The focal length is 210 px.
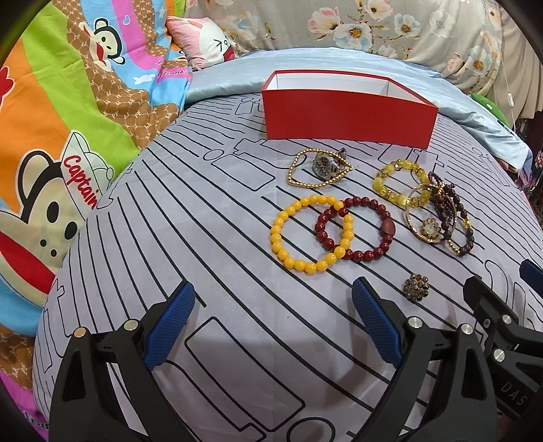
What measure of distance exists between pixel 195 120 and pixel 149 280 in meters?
0.310

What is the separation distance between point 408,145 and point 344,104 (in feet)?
0.358

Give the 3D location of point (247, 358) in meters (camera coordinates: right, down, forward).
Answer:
(-0.014, 0.077, 0.098)

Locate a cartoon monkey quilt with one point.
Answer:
(68, 136)

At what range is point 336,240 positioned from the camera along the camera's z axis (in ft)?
0.483

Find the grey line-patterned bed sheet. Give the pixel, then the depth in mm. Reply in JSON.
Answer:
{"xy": [210, 204], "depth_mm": 182}

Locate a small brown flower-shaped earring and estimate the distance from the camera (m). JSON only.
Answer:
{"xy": [415, 291], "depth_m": 0.105}

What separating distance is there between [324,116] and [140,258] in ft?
0.793

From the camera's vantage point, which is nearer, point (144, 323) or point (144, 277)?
point (144, 323)

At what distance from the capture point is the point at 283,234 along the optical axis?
155 mm

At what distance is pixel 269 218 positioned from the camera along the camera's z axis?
16.5 centimetres

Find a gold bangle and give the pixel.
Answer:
[412,221]

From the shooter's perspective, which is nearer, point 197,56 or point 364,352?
point 364,352

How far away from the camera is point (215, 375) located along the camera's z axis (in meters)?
0.092

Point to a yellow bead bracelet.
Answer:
[282, 248]

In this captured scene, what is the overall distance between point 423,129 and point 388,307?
24.9cm

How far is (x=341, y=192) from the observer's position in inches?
7.03

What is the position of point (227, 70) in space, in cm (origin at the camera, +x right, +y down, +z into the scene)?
(-14.7, -49.9, 55.1)

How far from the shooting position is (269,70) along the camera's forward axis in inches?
18.22

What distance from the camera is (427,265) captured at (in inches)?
4.82

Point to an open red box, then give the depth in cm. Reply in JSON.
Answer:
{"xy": [350, 119], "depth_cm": 21.6}

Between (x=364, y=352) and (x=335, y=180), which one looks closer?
(x=364, y=352)

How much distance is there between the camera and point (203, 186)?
199 millimetres
